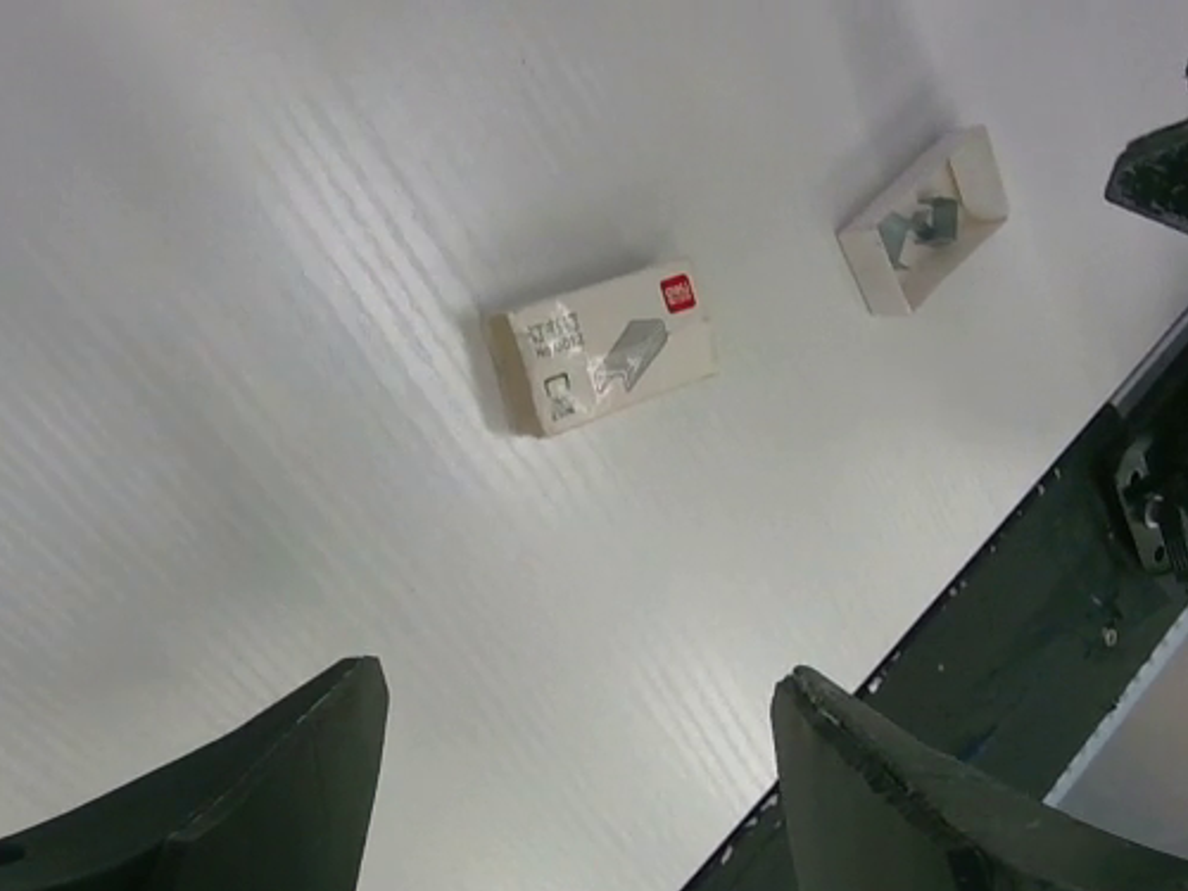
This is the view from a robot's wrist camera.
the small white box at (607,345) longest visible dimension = 5.4 cm.
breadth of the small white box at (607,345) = 2.9 cm.
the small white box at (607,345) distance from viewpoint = 21.9 cm.
